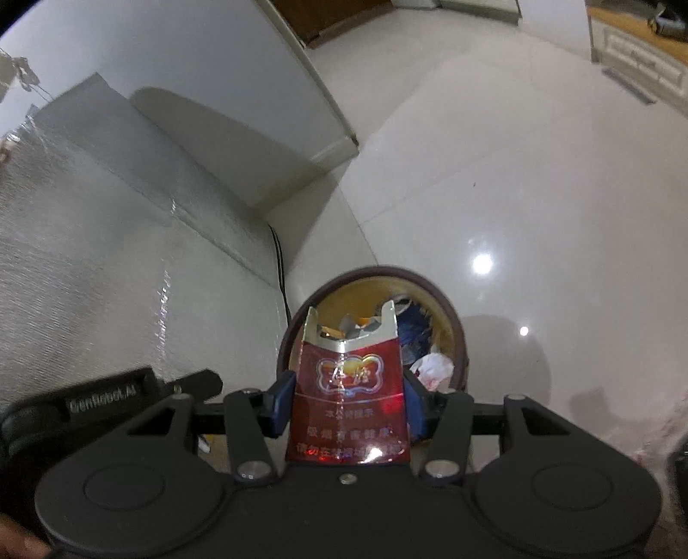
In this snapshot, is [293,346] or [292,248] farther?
[292,248]

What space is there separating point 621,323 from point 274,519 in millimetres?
658

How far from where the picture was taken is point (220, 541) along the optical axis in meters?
0.036

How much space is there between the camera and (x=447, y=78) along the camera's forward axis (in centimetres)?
98.4

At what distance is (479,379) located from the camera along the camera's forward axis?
54.2 centimetres

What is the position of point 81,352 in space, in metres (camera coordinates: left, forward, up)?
(0.298, 0.258, -0.059)

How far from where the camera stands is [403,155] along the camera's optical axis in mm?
881

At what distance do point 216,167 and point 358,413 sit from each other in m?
0.960

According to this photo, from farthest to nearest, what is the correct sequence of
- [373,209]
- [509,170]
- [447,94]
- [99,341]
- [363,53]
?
1. [363,53]
2. [447,94]
3. [373,209]
4. [509,170]
5. [99,341]

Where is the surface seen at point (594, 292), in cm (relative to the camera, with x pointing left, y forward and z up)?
(-47.6, 49.3, 1.3)

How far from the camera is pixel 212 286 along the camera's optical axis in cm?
55.8

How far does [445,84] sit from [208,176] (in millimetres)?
905

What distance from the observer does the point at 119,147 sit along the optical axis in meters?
0.439

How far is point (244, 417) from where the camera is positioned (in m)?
0.079

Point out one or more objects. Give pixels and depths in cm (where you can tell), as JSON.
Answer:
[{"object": "thin cable", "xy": [282, 279]}, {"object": "torn red cigarette pack", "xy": [348, 396], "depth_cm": 12.3}]

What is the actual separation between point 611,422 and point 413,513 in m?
0.587

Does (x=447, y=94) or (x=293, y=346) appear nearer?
(x=293, y=346)

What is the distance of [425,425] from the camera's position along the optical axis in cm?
9.0
